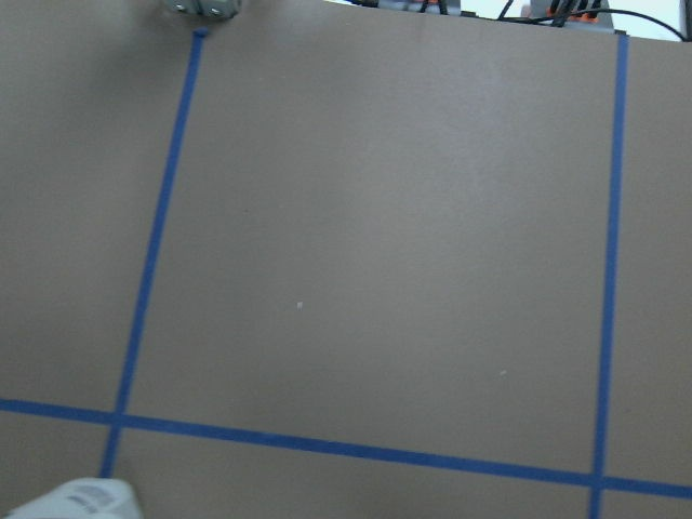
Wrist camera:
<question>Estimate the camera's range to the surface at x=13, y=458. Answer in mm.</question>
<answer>about 400 mm</answer>
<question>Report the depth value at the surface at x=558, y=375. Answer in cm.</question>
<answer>about 42 cm</answer>
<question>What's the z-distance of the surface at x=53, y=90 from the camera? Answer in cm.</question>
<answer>about 46 cm</answer>
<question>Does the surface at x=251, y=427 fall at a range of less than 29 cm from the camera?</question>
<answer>no</answer>
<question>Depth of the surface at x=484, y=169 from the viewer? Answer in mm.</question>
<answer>about 449 mm</answer>
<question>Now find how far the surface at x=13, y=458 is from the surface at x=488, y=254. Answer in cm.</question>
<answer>about 43 cm</answer>
